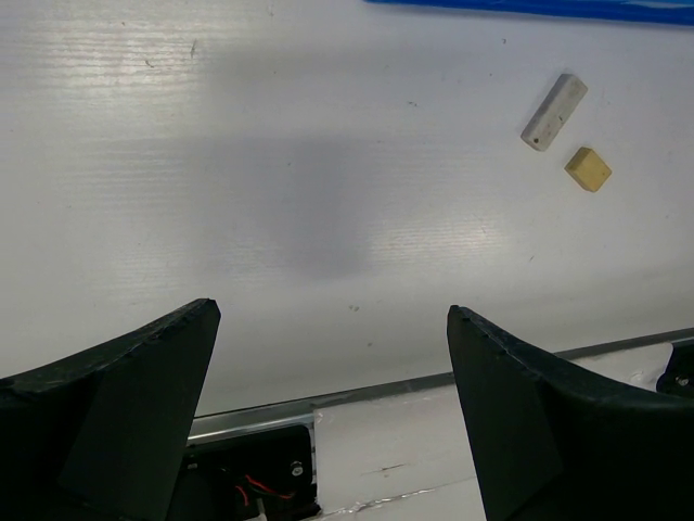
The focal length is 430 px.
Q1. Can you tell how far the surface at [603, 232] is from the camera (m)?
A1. 0.384 metres

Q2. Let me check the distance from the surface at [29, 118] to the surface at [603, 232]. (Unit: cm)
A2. 44.0 centimetres

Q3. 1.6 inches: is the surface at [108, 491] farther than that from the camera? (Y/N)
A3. Y

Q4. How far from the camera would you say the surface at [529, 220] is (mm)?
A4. 357 millimetres

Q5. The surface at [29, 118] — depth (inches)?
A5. 9.4 inches

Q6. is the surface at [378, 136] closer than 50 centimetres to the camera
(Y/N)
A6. Y

